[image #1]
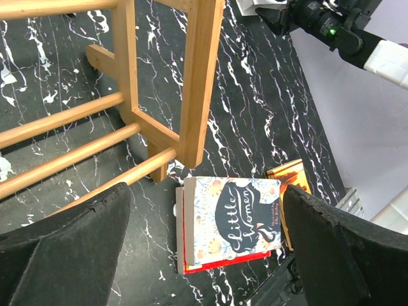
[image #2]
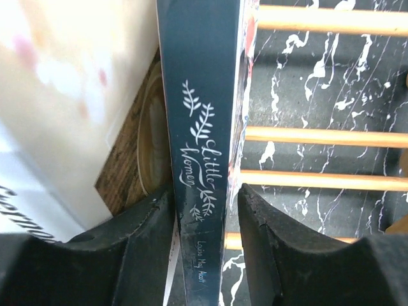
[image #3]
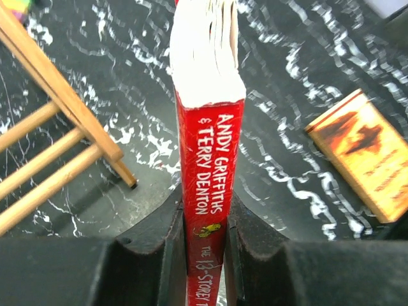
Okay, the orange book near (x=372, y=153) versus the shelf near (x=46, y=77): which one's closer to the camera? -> the shelf
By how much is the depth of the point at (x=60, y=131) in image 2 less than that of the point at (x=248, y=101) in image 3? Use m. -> 0.335 m
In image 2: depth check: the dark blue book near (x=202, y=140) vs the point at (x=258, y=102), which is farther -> the point at (x=258, y=102)
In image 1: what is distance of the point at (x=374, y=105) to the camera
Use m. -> 0.690 m
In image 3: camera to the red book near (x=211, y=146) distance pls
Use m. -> 0.077 m
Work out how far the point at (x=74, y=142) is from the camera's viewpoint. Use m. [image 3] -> 0.322 m
